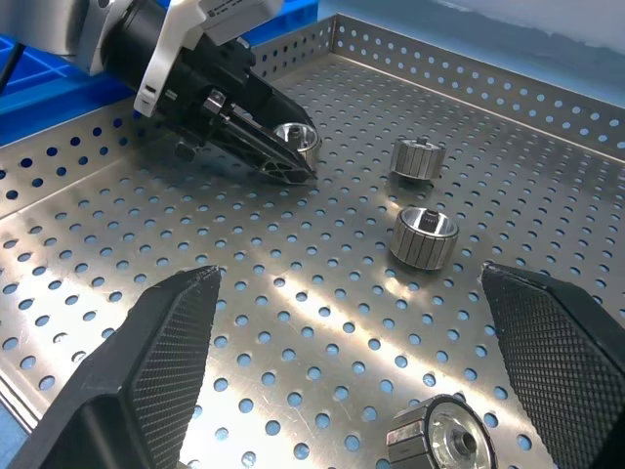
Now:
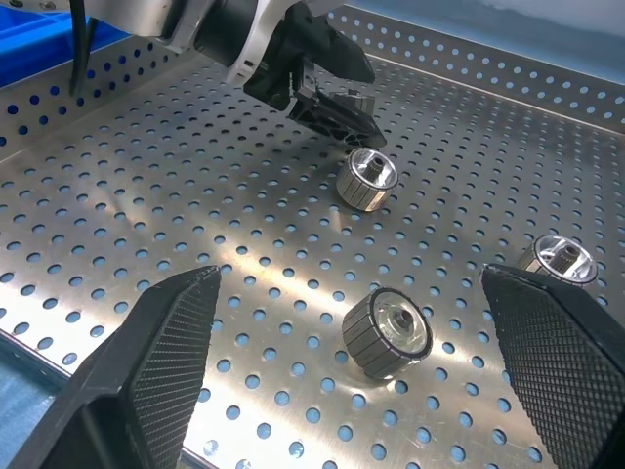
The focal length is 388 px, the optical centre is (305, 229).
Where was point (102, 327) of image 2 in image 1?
hidden
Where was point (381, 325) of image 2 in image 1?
[435, 447]
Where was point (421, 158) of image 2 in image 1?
[494, 218]
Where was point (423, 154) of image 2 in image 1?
[496, 214]
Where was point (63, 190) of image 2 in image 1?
[109, 225]
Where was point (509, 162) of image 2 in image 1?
[600, 230]
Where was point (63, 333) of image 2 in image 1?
hidden
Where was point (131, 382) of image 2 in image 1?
on the gripper
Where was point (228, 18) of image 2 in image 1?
moved
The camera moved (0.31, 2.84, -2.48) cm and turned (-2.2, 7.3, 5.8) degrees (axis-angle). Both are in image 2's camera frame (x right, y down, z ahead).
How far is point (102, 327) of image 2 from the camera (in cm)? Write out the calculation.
Match in image 1: hidden, so can't triangulate
Depth ≈ 19.4 cm
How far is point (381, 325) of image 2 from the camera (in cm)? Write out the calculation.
Match in image 1: (435, 447)
Lens distortion: small
Without the rotation = (435, 447) rotated by (2.2, -7.3, -5.8) degrees = (399, 409)
Disparity in y = 409 − 325 = 84 px
Pixels from centre = 409 − 229 = 180 px
Depth = (focal length × move down − pixels from centre × move ahead) / disparity = (388 × 2.84 − 180 × (-2.48)) / 84 = (1101.92 − (-446.4)) / 84 = 1548.32 / 84 = 18.4 cm
